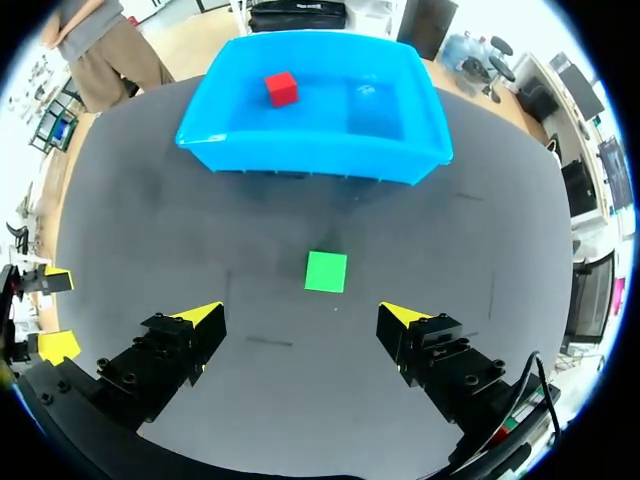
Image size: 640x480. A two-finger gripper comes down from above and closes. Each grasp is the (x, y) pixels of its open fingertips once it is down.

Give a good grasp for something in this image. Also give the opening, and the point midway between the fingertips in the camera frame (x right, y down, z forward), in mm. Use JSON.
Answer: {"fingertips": [[295, 268], [354, 273]], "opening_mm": 52, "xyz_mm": [14, 33, 182]}

